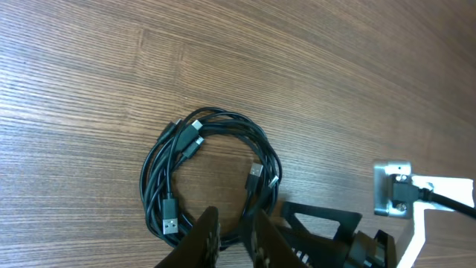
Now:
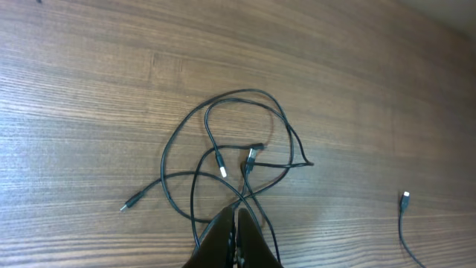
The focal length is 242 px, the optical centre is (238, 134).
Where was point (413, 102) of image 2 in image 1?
[456, 122]
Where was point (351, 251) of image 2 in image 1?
out of view
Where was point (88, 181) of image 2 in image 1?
[27, 215]
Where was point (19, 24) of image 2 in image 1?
out of view
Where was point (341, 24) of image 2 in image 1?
[394, 16]
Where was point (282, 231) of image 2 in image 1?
out of view
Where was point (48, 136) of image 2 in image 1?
out of view
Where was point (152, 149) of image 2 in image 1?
[127, 170]
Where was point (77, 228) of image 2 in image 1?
out of view
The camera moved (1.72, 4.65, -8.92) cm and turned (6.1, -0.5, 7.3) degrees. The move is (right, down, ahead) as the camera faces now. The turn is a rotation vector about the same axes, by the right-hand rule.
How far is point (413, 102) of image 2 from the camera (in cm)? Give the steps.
In image 1: (456, 122)
Lens distortion: small
Without the rotation = (456, 122) rotated by (-6.1, 0.5, -7.3) degrees = (457, 120)
Shift in x = 457 - 413 = 44 px
Pixels from centre = 457 - 238 = 219 px
Depth = (focal length * move right - pixels from centre * move ahead) / shift = (242 * 1.72 - 219 * (-8.92)) / 44 = (416.24 - (-1953.48)) / 44 = 2369.72 / 44 = 53.9 cm
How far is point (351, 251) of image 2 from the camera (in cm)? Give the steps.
In image 1: out of view, so can't triangulate
Depth ~ 39.5 cm
